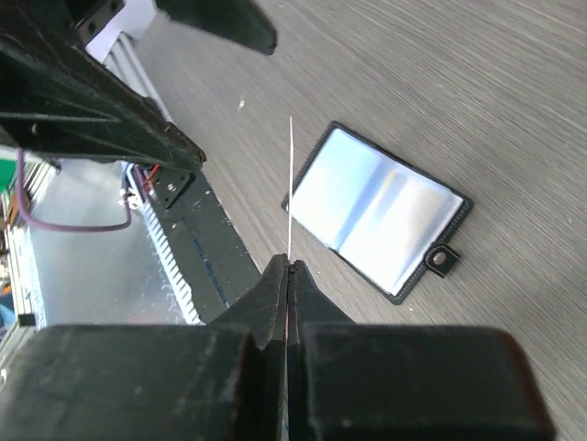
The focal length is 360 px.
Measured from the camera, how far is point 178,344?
0.109 feet

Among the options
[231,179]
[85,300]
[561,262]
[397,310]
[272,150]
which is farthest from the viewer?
[85,300]

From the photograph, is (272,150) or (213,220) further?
(213,220)

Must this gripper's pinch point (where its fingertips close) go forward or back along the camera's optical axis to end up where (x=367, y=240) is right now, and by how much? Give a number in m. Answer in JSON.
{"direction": "forward", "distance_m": 0.165}

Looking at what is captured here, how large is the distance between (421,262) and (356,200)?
79 mm

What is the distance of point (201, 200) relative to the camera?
463mm

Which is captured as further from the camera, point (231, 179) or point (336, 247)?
point (231, 179)

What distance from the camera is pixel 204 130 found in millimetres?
483

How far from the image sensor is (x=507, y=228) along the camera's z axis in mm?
259

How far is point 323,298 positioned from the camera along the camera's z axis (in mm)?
97

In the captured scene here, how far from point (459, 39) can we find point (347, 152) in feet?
0.432

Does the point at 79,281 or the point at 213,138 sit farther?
the point at 79,281

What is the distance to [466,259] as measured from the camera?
0.272m

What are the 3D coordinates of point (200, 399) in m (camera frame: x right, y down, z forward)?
(-0.008, 0.015, 0.030)

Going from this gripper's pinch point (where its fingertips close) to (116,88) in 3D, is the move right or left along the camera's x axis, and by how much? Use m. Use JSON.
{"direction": "left", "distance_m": 0.064}

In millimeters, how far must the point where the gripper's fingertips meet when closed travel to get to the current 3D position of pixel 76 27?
150

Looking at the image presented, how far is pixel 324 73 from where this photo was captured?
379mm

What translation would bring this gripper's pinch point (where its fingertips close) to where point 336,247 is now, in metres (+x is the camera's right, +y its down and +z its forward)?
(0.041, 0.007, 0.183)

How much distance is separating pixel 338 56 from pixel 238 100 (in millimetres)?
144

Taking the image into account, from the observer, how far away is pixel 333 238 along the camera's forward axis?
33.5 cm

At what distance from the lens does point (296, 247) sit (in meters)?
0.366

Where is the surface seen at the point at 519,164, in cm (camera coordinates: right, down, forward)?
(16.4, -4.0, 26.1)

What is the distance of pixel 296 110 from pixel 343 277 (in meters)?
0.188

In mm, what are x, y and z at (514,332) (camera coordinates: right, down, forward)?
(152, 78, 247)

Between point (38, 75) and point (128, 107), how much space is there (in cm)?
3.5

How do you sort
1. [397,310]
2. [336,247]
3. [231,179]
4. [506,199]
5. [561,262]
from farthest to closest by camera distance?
[231,179] > [336,247] > [397,310] > [506,199] > [561,262]

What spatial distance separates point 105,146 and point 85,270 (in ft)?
1.772
